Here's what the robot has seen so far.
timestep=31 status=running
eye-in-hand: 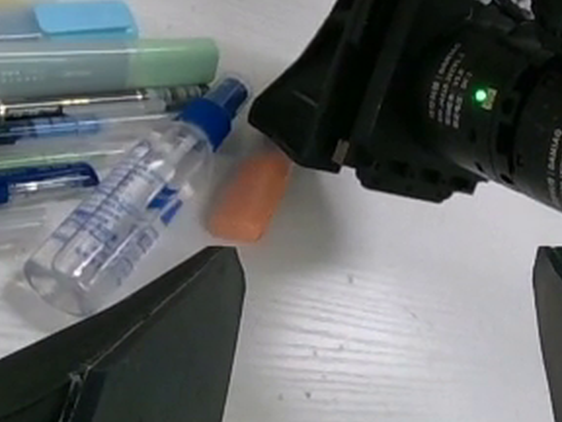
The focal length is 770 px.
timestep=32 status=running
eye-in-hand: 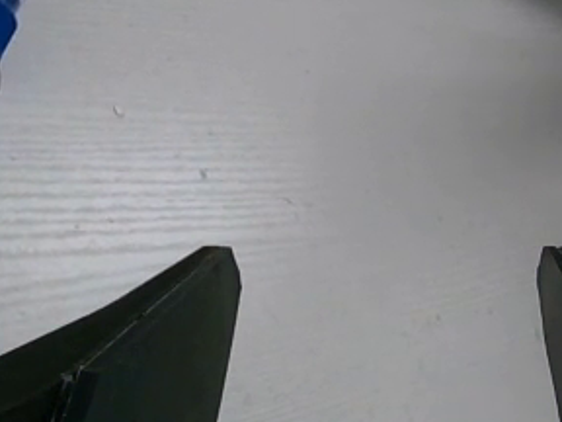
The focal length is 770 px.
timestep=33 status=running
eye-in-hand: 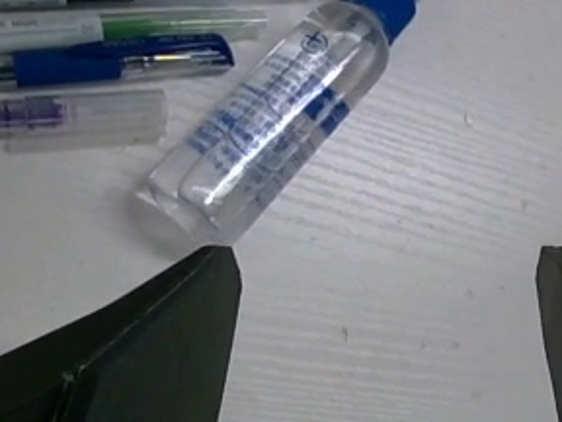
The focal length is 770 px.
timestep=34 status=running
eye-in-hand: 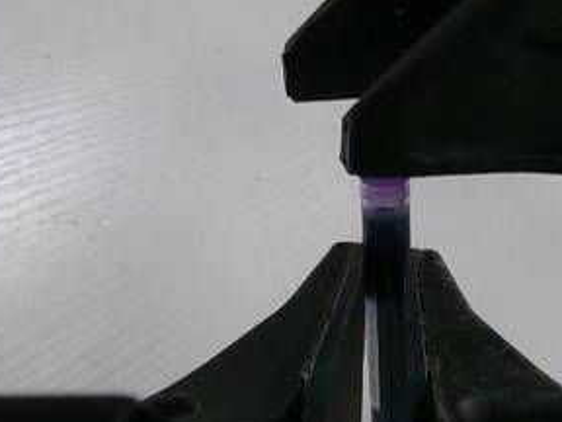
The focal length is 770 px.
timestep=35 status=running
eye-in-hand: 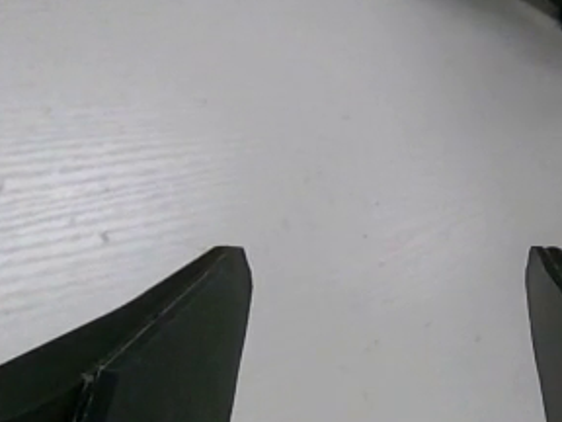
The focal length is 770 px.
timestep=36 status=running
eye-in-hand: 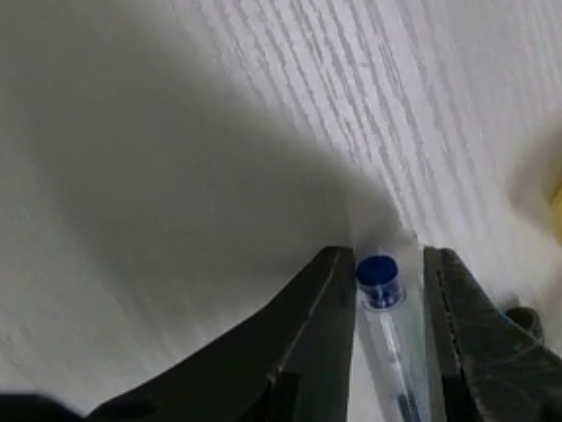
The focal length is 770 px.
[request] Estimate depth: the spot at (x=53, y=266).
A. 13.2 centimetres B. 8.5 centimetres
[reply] A
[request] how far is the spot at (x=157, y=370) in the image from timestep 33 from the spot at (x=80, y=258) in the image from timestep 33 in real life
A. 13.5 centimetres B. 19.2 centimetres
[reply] A
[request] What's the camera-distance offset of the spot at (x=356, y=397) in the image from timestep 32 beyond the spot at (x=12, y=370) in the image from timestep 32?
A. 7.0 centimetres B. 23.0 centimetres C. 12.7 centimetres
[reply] B
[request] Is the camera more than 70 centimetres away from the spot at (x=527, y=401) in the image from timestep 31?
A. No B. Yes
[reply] A
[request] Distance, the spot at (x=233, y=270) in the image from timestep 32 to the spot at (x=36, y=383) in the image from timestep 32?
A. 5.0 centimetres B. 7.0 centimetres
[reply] B
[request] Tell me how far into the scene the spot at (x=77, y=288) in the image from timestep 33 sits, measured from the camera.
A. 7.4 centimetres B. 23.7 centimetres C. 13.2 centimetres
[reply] B
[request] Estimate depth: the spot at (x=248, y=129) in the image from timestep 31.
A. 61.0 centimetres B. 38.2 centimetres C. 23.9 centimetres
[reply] B
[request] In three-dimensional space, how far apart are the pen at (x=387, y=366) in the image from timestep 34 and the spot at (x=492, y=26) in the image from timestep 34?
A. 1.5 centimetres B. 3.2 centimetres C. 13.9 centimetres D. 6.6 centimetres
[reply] D
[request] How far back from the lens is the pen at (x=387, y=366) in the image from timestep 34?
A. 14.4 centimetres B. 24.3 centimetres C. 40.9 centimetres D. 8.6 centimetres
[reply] A
